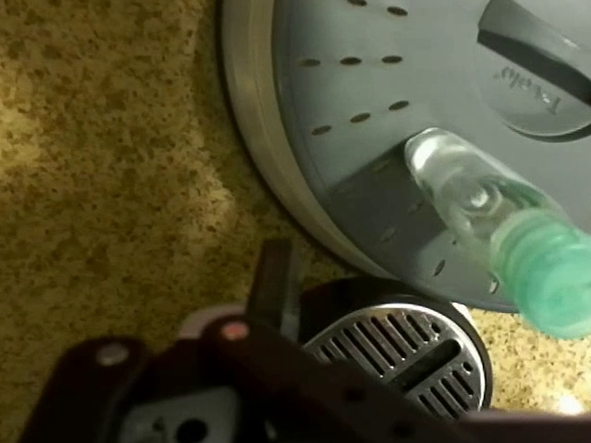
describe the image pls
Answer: A wrist-camera view of a clear bottle with a green cap on a round grey slotted lid, next to a black round object with a slotted metal top, with dark gripper parts at the bottom edge.
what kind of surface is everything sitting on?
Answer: A speckled, yellowish-brown stone-look countertop.
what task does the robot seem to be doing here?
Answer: It seems to be a pick-and-place task with a small bottle, though it's unclear whether it's being picked up or was just put down.
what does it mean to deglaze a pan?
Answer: Loosening the browned bits with liquid
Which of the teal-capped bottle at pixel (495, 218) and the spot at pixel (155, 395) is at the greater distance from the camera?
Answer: teal-capped bottle at pixel (495, 218)
